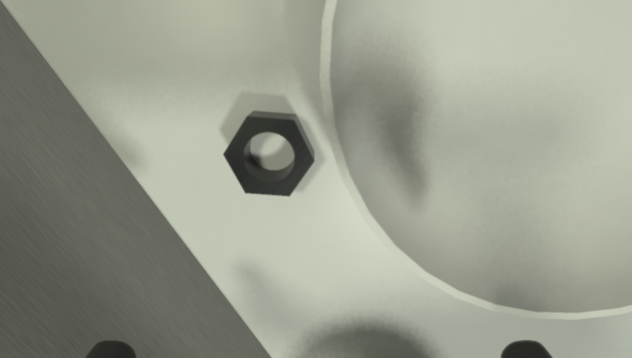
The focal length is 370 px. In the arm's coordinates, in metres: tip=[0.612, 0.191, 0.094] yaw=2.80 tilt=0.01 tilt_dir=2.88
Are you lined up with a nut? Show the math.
Nut: at (259, 174)
Spot straight below the gripper: (316, 224)
Gap right in the image ≈ -0.024 m
Gap up in the image ≈ 0.030 m
Image right, in the arm's axes = (cos(yaw), sin(yaw)) = (cos(2.80), sin(2.80)) = (-0.942, 0.335)
Image up, in the arm's axes = (-sin(yaw), cos(yaw)) = (-0.335, -0.942)
Move = gap right * image right + gap up * image up = -0.024 * (-0.942, 0.335) + 0.030 * (-0.335, -0.942) = (0.013, -0.036) m
New position = tip + move = (0.612, 0.191) + (0.013, -0.036) = (0.625, 0.155) m
Length of the move = sqrt(0.013^2 + (-0.036)^2) = 0.038 m
Lined up (within 0.02 m)? 0.038 >= 0.02, so no
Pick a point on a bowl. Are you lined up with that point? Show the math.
Bowl: at (490, 145)
Spot straight below the gripper: (316, 224)
Gap right in the image ≈ 0.076 m
Gap up in the image ≈ 0.040 m
Image right, in the arm's axes = (cos(yaw), sin(yaw)) = (cos(2.80), sin(2.80)) = (-0.942, 0.335)
Image up, in the arm's axes = (-sin(yaw), cos(yaw)) = (-0.335, -0.942)
Move = gap right * image right + gap up * image up = 0.076 * (-0.942, 0.335) + 0.040 * (-0.335, -0.942) = (-0.085, -0.012) m
New position = tip + move = (0.612, 0.191) + (-0.085, -0.012) = (0.527, 0.179) m
Length of the move = sqrt((-0.085)^2 + (-0.012)^2) = 0.086 m
Lined up (within 0.02 m)? 0.086 >= 0.02, so no
